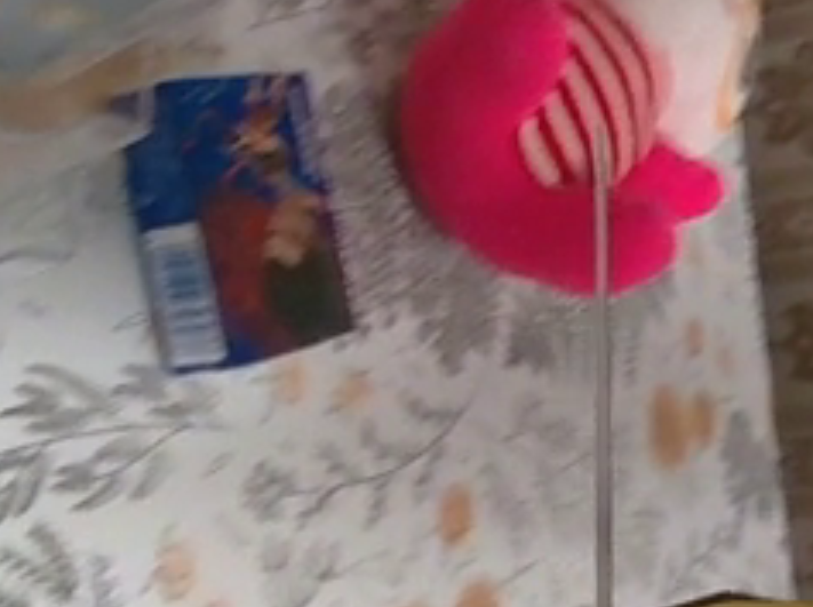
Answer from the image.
Prompt: For a two-finger grasp, how wide is the small blue packet (millimeters)? A rough figure will do. Tell me briefly. If it isn't there, say 'can't see it'.
Response: About 53mm across.

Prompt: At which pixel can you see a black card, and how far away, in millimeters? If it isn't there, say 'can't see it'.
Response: can't see it

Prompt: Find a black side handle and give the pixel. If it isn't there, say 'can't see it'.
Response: can't see it

